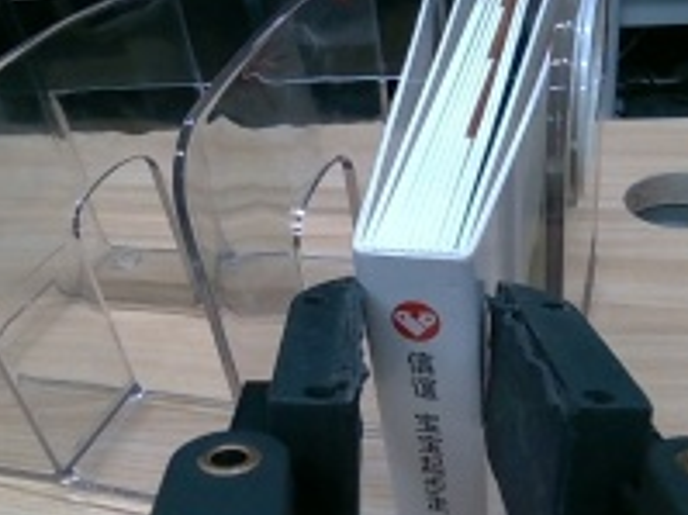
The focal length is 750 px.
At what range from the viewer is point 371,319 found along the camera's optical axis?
0.099m

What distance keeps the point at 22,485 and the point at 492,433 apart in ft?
0.713

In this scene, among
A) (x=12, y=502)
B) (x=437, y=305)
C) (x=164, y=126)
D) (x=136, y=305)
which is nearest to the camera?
(x=437, y=305)

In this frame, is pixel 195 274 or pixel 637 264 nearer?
pixel 195 274

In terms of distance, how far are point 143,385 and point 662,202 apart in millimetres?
240

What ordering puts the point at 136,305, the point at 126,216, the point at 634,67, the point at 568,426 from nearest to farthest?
the point at 568,426
the point at 136,305
the point at 126,216
the point at 634,67

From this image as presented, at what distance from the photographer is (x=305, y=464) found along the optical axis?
0.075 metres

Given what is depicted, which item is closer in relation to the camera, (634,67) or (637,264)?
(637,264)

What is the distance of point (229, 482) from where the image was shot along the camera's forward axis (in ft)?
0.216

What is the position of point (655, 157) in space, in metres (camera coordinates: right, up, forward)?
(0.154, 0.049, 0.372)

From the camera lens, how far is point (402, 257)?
0.093 meters

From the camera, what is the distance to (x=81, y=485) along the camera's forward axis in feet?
0.829

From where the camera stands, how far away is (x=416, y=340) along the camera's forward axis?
0.098 metres

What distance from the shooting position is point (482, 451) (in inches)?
4.25

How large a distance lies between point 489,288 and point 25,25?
0.295 metres

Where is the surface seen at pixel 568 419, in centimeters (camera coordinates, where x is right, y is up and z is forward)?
(2.2, -1.6, 7.2)

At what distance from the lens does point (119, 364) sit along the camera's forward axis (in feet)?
0.897

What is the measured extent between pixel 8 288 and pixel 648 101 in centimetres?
185.4

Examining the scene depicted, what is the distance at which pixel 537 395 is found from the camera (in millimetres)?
79

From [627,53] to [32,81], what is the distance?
1.805 m

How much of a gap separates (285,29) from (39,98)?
3.33 inches

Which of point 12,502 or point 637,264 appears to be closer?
point 12,502

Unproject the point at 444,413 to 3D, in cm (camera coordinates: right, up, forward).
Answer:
(1.4, -2.2, 10.5)
